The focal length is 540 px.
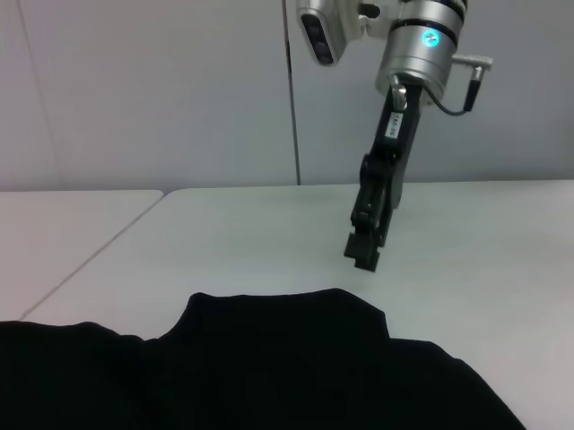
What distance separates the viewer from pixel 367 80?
0.698 meters

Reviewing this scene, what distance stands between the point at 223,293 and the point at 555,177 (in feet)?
1.559

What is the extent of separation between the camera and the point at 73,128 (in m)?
0.793

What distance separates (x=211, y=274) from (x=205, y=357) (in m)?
0.153

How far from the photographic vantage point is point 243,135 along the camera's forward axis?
75.9 centimetres

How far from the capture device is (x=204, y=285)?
520 mm

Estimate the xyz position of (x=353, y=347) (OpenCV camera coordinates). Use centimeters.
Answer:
(5.3, 9.5, 40.2)

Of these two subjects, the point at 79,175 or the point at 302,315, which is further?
the point at 79,175

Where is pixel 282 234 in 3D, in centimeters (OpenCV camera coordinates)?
(0.1, 1.8, 61.9)

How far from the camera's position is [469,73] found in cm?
67.9

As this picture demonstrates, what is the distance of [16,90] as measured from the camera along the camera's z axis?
77.9 centimetres

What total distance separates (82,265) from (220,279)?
163 millimetres

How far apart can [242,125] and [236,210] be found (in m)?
0.128

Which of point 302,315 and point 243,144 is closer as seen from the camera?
point 302,315

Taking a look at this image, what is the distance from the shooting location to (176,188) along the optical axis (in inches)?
31.86

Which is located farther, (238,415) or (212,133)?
(212,133)

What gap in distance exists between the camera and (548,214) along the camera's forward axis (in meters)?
0.604
